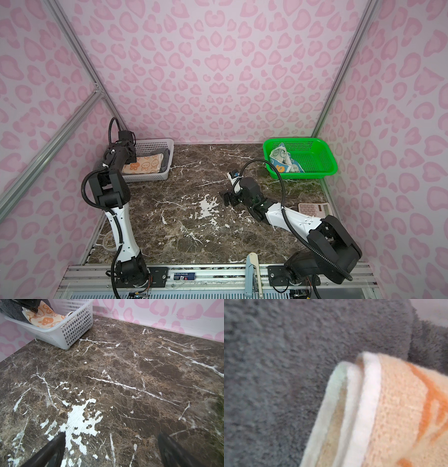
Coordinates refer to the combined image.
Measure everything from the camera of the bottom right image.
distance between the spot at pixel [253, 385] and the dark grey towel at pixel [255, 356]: 8 mm
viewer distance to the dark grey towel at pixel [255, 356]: 64 mm
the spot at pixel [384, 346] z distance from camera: 96 mm
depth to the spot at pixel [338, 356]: 80 mm
